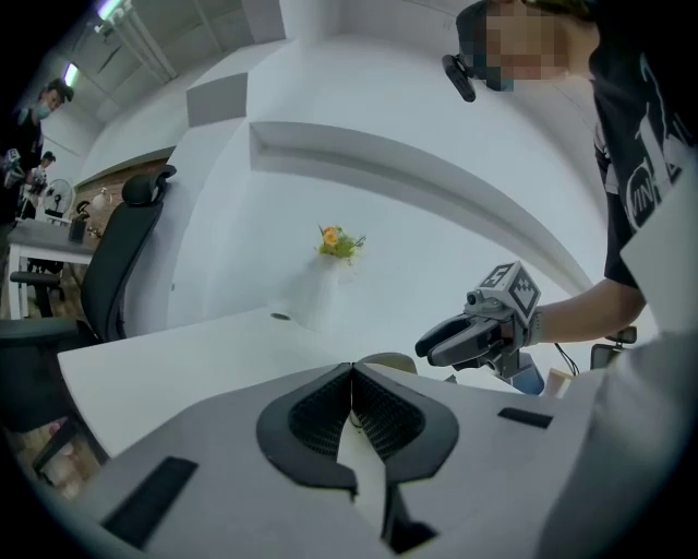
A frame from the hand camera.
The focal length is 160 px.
**What's the camera depth reading for the spot at pixel (390, 269)? Report lengths in millimetres.**
644mm

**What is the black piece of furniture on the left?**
An office chair.

**Depth reading at the spot at pixel (500, 261)? Report lengths in millimetres.**
678mm

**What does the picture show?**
A fisheye view from a gripper over a white table in a bright room, with a person in a black shirt holding a similar gripper device on the right, yellow flowers in the middle, and a black office chair and other people on the left.

**farther from camera: the spot seen at (388, 360) or the spot at pixel (296, 227)?**
the spot at pixel (296, 227)

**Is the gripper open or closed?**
The gripper looks closed, with its jaw tips touching.

**In the actual world, the spot at pixel (343, 265) is how far from the spot at pixel (500, 261)? Report lengths in millimetres.**
817mm

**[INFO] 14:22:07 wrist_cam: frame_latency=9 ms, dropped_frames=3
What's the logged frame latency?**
The logged frame latency is 9 ms.

